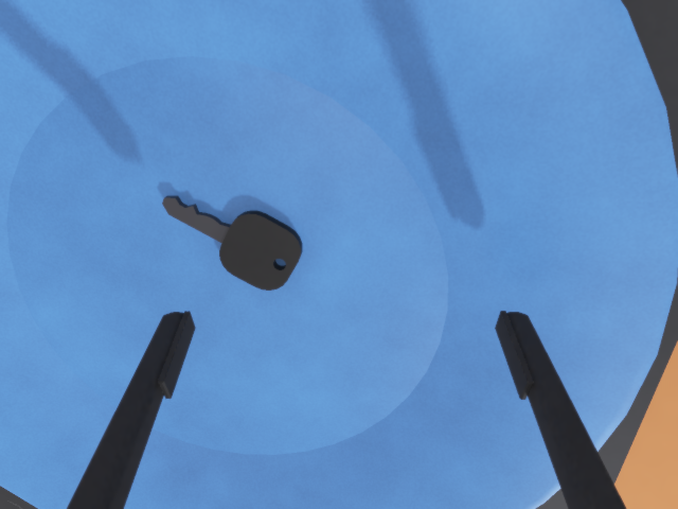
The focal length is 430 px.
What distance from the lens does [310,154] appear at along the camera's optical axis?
0.122 m

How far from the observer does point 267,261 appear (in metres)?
0.134

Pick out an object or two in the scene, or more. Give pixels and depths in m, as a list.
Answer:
- key (246,243): 0.132 m
- plate (392,217): 0.127 m

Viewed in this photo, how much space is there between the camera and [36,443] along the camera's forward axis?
0.566ft

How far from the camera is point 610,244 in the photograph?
4.34 inches

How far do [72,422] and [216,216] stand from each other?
4.40 inches

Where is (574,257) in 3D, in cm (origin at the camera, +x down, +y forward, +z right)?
(0.1, 11.6, 6.3)

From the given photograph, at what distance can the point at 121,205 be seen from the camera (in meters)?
0.134

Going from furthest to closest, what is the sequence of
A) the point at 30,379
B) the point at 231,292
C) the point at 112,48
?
the point at 30,379, the point at 231,292, the point at 112,48

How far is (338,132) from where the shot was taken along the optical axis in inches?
4.65

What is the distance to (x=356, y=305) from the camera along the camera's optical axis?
14.1 cm

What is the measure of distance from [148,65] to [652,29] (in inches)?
4.99

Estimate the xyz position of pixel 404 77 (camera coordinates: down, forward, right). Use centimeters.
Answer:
(-4.3, 10.6, 1.6)

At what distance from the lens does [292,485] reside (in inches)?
6.94

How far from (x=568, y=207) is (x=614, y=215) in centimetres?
1.1

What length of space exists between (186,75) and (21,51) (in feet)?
0.141

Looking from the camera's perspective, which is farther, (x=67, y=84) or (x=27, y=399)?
(x=27, y=399)

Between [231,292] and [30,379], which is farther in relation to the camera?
[30,379]
